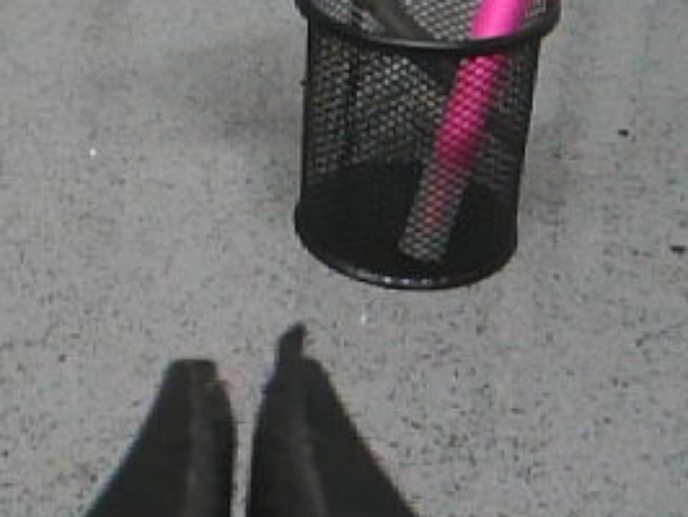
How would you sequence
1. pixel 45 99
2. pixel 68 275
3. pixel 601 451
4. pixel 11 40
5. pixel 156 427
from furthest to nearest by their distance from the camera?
pixel 11 40
pixel 45 99
pixel 68 275
pixel 601 451
pixel 156 427

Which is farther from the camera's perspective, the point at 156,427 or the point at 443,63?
the point at 443,63

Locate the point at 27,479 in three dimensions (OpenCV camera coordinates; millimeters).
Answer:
(-89, 61, 364)

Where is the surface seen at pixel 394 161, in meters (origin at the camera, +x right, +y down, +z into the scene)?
(0.017, -0.032, 0.429)

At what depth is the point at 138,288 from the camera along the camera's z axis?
1.436 ft

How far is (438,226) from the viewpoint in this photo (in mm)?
438

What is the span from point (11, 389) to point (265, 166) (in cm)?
15.5

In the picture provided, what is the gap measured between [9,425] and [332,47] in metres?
0.155

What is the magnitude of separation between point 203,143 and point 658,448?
0.221 m

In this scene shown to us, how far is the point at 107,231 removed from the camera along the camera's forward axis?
1.527ft

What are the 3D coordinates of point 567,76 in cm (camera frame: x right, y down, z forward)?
(10.3, -8.4, 59.2)

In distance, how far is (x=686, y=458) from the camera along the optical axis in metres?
0.390

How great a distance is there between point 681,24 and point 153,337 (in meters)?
0.353

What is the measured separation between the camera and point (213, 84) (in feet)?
1.849

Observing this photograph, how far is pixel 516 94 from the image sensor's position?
42.1cm

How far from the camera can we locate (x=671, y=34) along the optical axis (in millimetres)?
635

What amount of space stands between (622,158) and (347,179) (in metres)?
0.143

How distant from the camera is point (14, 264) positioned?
1.458 feet

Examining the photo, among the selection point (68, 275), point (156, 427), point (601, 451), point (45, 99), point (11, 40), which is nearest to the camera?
point (156, 427)

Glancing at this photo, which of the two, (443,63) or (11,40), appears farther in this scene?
(11,40)

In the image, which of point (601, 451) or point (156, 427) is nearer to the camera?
point (156, 427)

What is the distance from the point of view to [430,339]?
42.5cm

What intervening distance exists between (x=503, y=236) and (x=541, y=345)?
0.148ft
